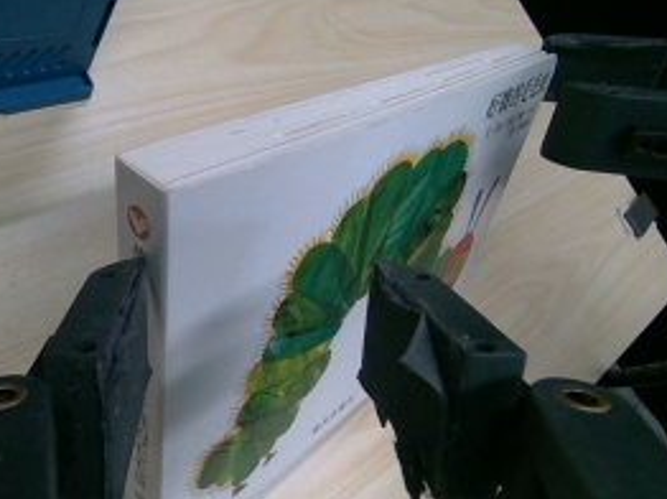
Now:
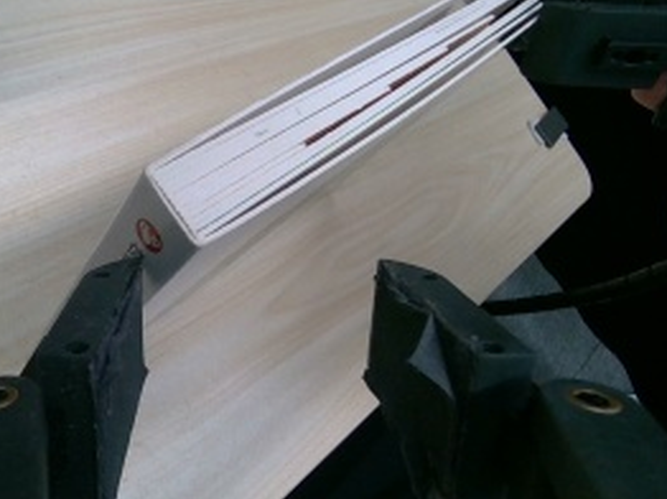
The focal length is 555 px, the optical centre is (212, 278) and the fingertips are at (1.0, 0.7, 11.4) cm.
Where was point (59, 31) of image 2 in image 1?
[161, 113]
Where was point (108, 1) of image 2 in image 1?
[209, 79]
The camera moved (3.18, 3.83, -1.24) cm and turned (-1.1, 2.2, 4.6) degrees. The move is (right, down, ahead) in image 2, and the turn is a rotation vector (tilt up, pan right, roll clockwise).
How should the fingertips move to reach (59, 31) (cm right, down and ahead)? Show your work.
Same point in image 1: (161, 113)
Lens distortion: small
Corrected for the turn = (161, 113) rotated by (1.1, -2.2, -4.6) degrees = (125, 106)
Parallax in y = 106 - 31 = 75 px
Pixels from centre = 106 - 278 = -172 px
Depth = (focal length * move down - pixels from centre * move ahead) / parallax = (555 * 3.83 - (-172) * (-1.24)) / 75 = (2125.65 - 213.28) / 75 = 1912.37 / 75 = 25.5 cm
Right of the camera = (x - centre x) * depth / focal length = (59 - 212) * 25.5 / 555 = -7.0 cm
Down from the camera = (y - centre y) * depth / focal length = (31 - 278) * 25.5 / 555 = -11.3 cm
Offset = (right, down, depth) - fingertips = (-7.0, -11.3, 25.5) - (1.0, 0.7, 11.4) = (-8.0, -12.0, 14.1) cm
Would closing now pinch that exact spot? no
